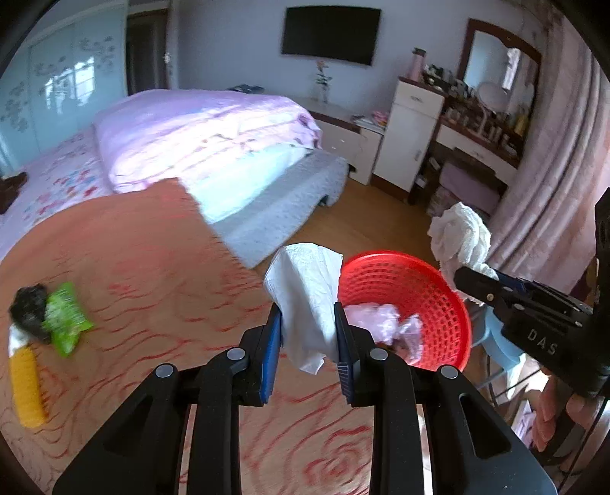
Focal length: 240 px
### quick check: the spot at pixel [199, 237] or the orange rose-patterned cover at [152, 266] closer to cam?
the orange rose-patterned cover at [152, 266]

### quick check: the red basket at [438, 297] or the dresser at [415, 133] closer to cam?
the red basket

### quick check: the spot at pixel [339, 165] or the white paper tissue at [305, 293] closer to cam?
the white paper tissue at [305, 293]

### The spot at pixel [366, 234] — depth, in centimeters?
118.6 centimeters

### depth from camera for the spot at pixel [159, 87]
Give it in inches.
95.1 inches

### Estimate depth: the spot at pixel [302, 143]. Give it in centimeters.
96.7 centimeters

